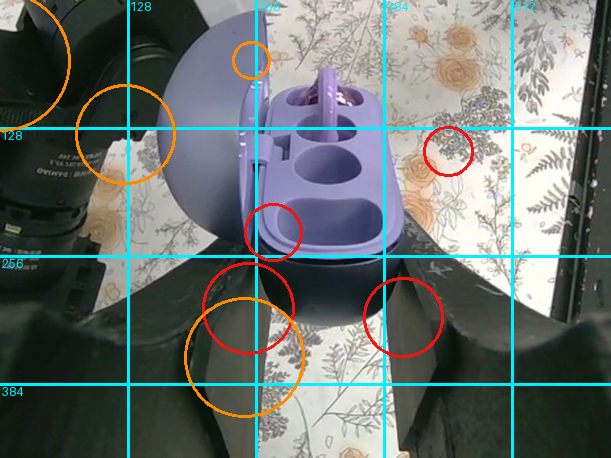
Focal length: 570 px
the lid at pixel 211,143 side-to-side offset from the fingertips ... 2 centimetres to the left
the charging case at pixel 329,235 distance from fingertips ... 4 centimetres
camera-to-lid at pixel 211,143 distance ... 10 centimetres
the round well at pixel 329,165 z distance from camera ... 12 centimetres
